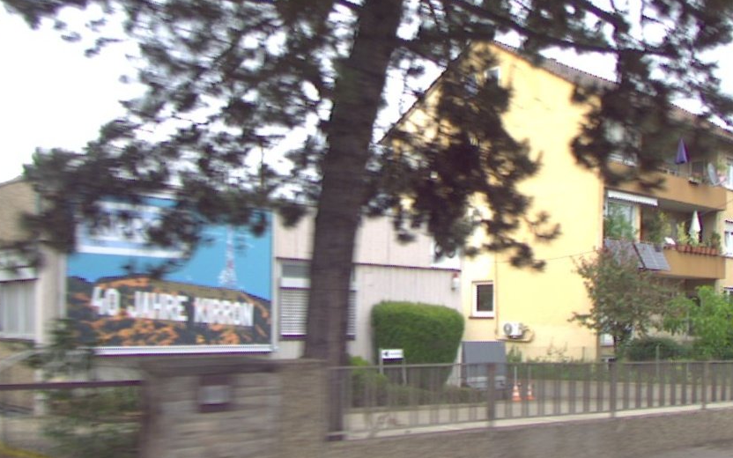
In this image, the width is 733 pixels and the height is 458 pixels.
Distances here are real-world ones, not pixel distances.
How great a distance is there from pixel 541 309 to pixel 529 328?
0.83 meters

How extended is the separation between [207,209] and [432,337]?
11794 millimetres

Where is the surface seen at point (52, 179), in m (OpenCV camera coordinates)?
(-3.43, -0.52, 9.49)

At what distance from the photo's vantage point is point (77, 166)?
9366mm

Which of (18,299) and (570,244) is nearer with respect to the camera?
(18,299)

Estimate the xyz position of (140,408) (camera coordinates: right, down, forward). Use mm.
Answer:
(-1613, 1222, 6060)

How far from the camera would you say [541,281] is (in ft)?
104

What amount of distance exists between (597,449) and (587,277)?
21485 mm

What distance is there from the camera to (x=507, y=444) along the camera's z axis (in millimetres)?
8466

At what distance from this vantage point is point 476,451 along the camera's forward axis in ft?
26.7

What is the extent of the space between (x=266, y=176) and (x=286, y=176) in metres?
1.47

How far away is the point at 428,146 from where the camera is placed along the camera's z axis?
38.5 feet

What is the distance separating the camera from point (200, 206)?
1090 centimetres

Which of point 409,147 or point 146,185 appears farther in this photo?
point 409,147

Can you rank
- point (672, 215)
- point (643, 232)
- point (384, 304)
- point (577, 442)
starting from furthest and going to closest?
point (672, 215)
point (643, 232)
point (384, 304)
point (577, 442)

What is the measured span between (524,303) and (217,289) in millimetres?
15921

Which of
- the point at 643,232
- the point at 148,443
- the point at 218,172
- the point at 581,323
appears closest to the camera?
the point at 148,443

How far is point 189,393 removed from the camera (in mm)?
6051

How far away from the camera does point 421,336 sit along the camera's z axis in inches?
852

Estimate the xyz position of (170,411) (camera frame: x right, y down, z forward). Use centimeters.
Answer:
(-137, 122, 594)

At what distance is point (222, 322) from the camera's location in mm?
19184

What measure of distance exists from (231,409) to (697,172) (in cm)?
3177

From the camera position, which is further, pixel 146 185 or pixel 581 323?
pixel 581 323
